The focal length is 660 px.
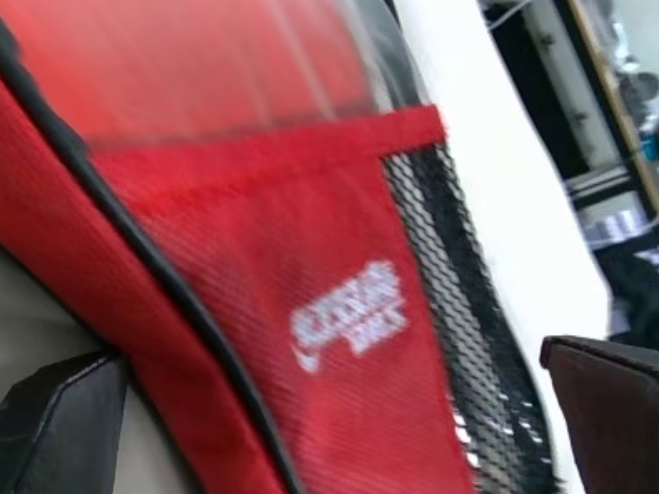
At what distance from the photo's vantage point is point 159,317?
0.09 metres

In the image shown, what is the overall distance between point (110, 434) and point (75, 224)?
0.089 feet

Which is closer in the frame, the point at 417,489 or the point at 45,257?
the point at 45,257

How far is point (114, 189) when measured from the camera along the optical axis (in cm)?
8.3

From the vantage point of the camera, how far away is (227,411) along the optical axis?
9.2 cm

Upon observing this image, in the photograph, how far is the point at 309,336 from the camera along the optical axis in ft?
0.37

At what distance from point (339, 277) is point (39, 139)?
6.5cm

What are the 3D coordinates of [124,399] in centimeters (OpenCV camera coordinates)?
(-2.9, 2.1, 8.9)

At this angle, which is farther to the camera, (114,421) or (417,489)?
(417,489)

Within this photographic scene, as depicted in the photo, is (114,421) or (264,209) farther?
(264,209)

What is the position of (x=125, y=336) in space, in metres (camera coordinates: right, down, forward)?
(-0.029, 0.012, 0.090)

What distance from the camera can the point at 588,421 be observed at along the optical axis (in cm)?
9.6

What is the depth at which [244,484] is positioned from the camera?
95 millimetres

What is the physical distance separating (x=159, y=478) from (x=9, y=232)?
43 mm

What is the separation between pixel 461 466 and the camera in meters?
0.15

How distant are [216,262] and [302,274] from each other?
0.02 metres

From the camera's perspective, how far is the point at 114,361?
3.28 inches

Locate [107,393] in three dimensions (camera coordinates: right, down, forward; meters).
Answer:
(-0.028, 0.018, 0.080)

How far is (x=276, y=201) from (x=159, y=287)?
37 mm

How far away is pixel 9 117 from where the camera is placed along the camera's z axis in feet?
0.25

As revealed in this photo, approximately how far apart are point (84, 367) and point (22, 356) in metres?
0.02
